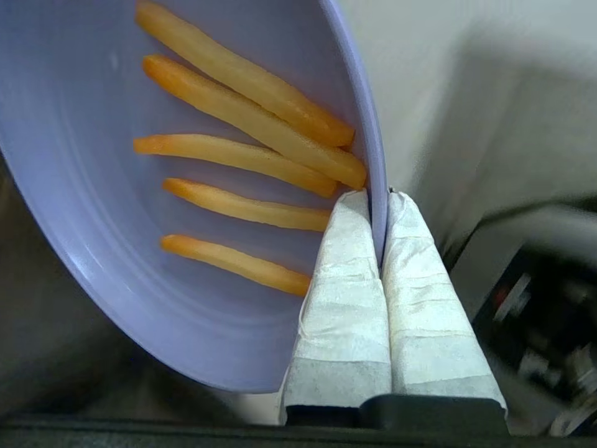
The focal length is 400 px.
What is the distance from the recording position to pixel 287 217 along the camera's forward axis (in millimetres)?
168

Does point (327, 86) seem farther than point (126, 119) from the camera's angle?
No

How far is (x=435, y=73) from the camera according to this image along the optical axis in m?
0.27

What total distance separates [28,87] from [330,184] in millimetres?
152

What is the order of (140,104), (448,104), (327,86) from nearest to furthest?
1. (327,86)
2. (140,104)
3. (448,104)

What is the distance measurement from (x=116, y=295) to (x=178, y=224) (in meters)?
0.05

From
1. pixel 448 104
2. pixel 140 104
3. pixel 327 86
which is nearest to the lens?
pixel 327 86

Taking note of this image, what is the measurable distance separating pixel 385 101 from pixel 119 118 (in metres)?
0.18

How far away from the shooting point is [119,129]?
0.20 m

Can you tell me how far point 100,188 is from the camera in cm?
21.9

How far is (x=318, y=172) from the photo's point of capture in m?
0.15

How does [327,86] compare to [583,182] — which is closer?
[327,86]

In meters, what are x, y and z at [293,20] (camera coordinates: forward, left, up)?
(0.137, 0.002, 0.069)

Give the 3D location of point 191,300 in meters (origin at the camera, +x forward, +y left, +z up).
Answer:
(0.215, 0.055, -0.040)

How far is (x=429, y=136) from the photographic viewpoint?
0.914 feet

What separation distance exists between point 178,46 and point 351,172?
8.5 cm

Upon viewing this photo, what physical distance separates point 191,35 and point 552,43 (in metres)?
0.21

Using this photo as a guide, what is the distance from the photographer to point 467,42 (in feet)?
0.82

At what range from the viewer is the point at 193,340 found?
207mm

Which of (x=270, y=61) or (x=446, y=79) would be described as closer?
(x=270, y=61)

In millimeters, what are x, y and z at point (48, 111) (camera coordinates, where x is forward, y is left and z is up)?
(204, 120, 54)

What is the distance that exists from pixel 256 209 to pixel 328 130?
0.05m

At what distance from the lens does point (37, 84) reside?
197 mm
